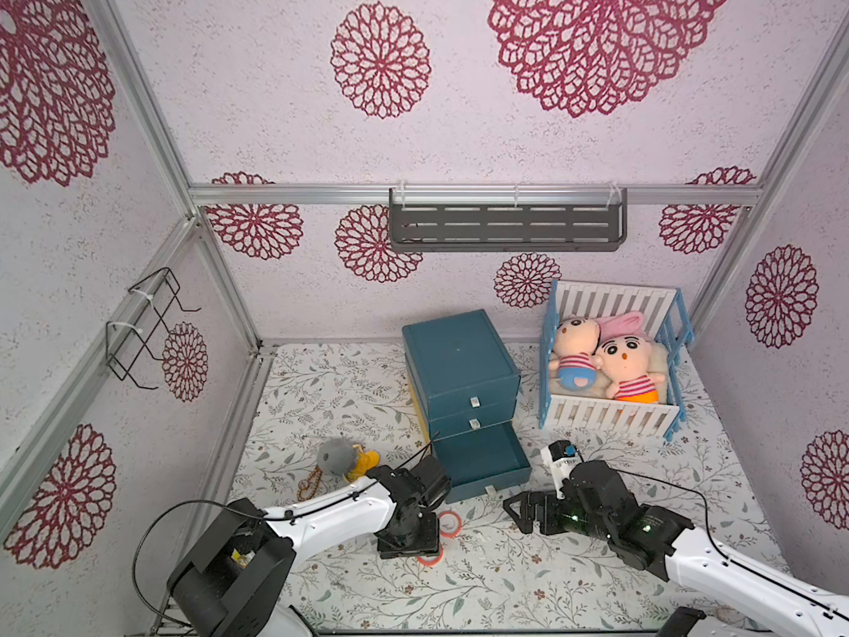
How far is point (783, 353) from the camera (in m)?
0.941
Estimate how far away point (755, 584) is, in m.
0.493
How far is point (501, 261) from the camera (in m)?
1.108
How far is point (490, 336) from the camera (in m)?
0.943
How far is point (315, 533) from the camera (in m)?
0.500
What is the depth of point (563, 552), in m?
0.882
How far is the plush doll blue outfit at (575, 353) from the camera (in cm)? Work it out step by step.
Endpoints: (571, 390), (579, 316)
Real size ≈ 17.1 cm
Size in the image = √((579 - 571)² + (390 - 316)²) = 74 px
Focal length ≈ 460 px
Depth = focal length · real size / size in the image = 460 · 17.1 / 74 = 106.3 cm
